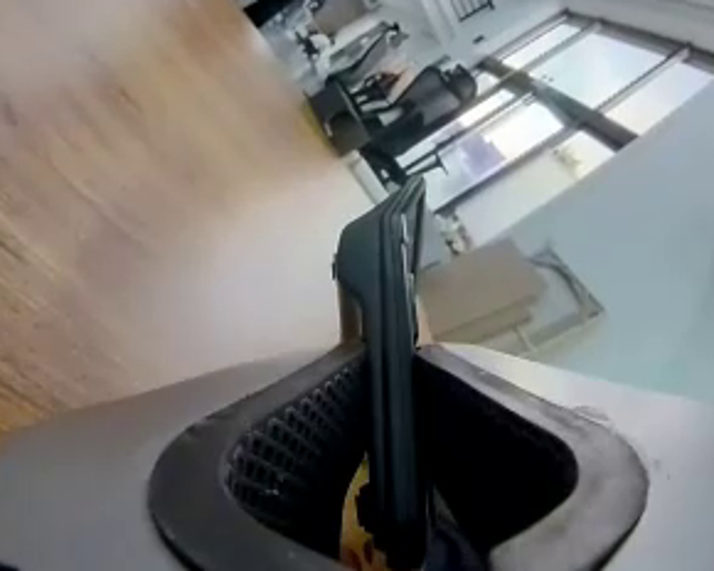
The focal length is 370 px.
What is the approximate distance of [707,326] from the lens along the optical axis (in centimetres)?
190.0

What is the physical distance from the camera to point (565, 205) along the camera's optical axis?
291.1cm

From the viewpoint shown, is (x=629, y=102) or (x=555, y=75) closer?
(x=629, y=102)

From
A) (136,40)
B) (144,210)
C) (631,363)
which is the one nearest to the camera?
(144,210)

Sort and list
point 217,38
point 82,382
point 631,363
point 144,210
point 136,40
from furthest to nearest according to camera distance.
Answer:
1. point 631,363
2. point 217,38
3. point 136,40
4. point 144,210
5. point 82,382

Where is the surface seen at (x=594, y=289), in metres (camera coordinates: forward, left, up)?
(2.470, -1.697, -0.113)

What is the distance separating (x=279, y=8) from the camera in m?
1.473

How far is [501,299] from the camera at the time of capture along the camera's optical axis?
2.693 metres

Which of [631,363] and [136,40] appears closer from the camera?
[136,40]

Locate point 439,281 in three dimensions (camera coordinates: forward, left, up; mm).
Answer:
(2990, -654, 15)

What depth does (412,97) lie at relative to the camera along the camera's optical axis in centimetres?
212.4

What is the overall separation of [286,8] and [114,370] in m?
1.952

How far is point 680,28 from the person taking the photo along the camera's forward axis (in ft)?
9.560

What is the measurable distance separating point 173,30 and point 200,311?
0.296 metres

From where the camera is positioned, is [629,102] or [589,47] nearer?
[629,102]

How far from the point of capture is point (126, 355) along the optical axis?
13.9 centimetres

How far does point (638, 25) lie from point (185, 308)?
6172mm

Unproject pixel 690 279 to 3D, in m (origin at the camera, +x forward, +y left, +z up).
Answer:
(2.065, -2.244, -0.121)

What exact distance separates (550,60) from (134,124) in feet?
19.015

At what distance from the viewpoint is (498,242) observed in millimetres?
2988

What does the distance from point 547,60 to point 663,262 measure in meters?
3.694

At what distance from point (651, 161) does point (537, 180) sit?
3.926ft

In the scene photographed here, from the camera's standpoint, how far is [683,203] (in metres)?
2.274
